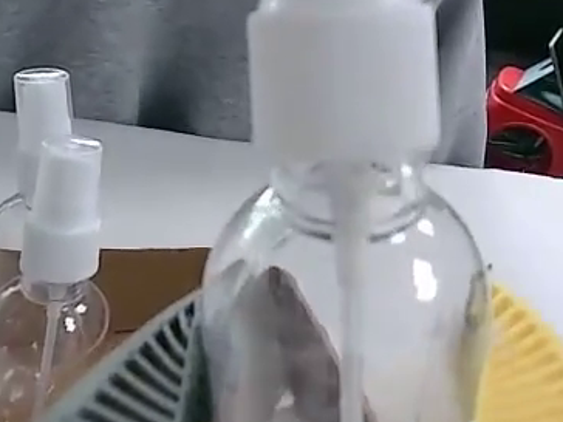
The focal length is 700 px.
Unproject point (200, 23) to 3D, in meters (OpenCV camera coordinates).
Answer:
(-0.061, -0.140, 0.516)

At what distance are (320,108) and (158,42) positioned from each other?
46.4 cm

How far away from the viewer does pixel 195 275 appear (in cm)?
38.0

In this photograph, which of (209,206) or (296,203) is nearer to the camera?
(296,203)

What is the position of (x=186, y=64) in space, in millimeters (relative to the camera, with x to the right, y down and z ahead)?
(-74, -114, 537)

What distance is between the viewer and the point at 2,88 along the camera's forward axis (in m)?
0.536

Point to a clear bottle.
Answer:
(342,319)

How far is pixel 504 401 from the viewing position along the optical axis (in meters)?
0.091

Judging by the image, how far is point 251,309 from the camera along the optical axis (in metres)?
0.099

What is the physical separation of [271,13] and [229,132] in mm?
488

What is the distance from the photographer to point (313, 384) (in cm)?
9.8

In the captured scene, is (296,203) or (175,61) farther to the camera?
(175,61)

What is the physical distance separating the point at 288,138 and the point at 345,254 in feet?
0.056

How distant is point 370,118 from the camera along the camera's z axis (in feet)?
0.288

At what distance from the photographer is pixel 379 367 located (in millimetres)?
96

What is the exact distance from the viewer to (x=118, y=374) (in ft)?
0.318

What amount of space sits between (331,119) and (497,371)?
0.041 meters

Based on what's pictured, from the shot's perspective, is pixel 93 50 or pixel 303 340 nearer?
pixel 303 340
